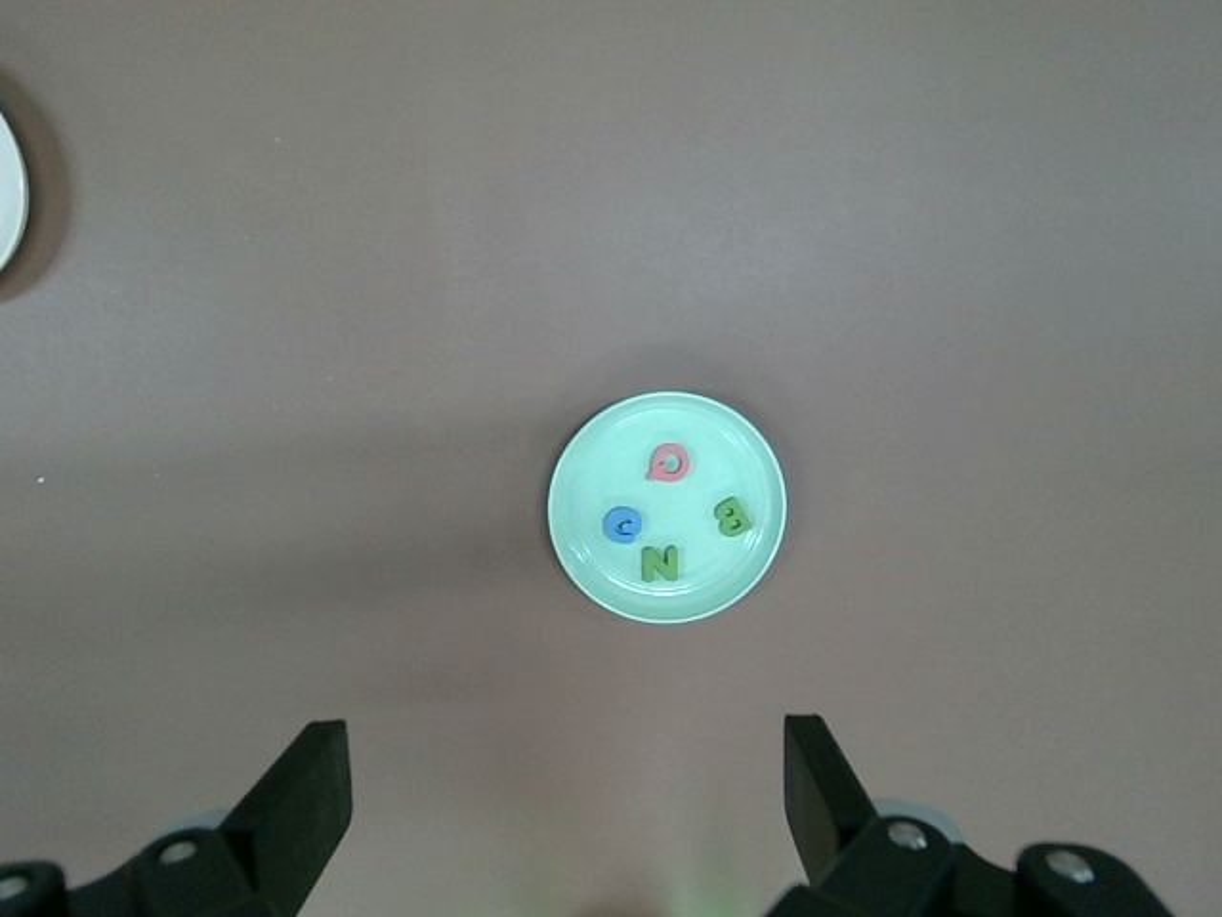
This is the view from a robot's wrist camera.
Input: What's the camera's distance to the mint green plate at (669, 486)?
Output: Approximately 63.1 centimeters
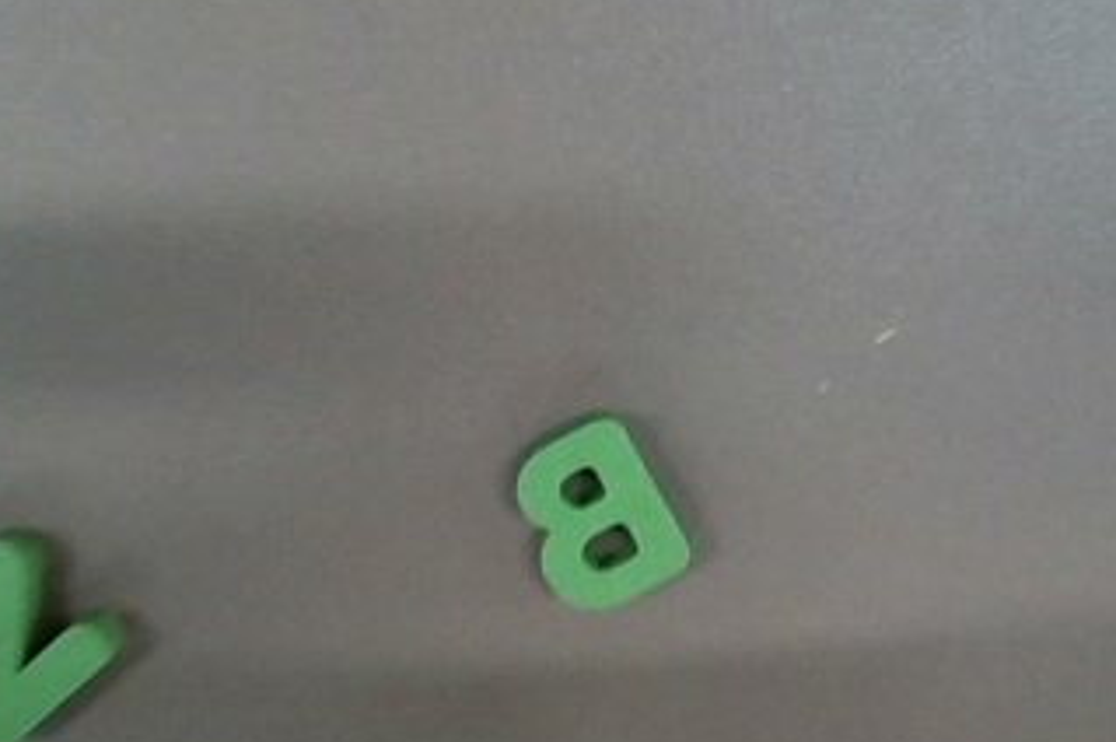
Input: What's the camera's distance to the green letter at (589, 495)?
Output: Approximately 24.2 centimeters
